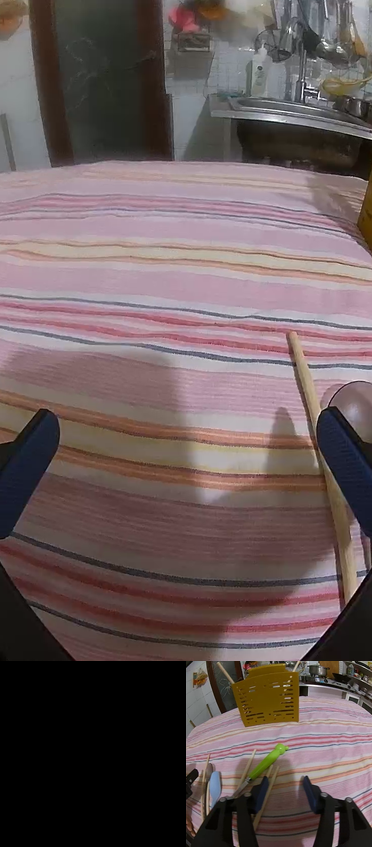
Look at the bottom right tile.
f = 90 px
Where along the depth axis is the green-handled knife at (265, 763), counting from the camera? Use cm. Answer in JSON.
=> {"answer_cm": 13.5}
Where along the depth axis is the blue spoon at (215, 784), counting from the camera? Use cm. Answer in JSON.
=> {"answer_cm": 12.5}
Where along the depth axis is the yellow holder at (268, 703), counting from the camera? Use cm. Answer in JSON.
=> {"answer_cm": 18.1}
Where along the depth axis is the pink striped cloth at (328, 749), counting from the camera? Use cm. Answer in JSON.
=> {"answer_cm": 14.5}
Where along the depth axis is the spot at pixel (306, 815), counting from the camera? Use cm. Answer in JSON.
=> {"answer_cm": 8.9}
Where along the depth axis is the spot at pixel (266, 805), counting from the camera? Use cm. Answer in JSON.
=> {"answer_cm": 10.5}
